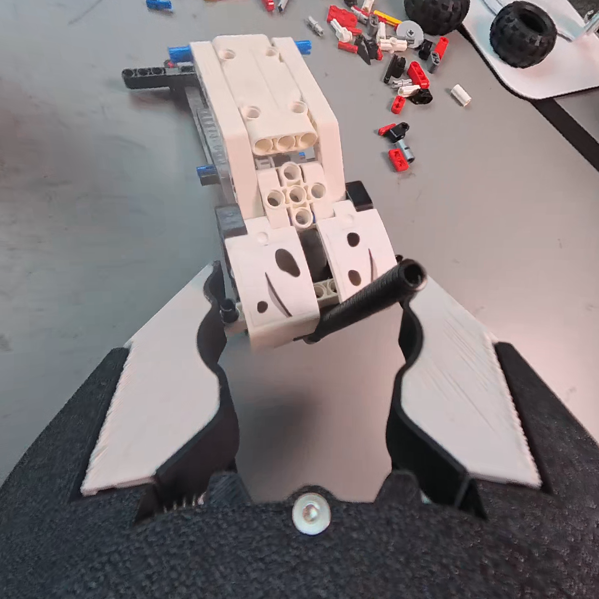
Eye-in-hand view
Depth estimate for the spot at 78,431, please.
Answer:
70 mm
Which sits closer to the camera, the spot at 227,66 or the spot at 441,368, in this frame?
Answer:
the spot at 441,368
Camera distance of the spot at 132,46?
Answer:
222 mm
Which of the spot at 410,275 or the spot at 338,462 is the shorter distance from the camera?
Answer:
the spot at 410,275
If I'm looking through this camera, how far away is the spot at 325,272?
Answer:
126 mm
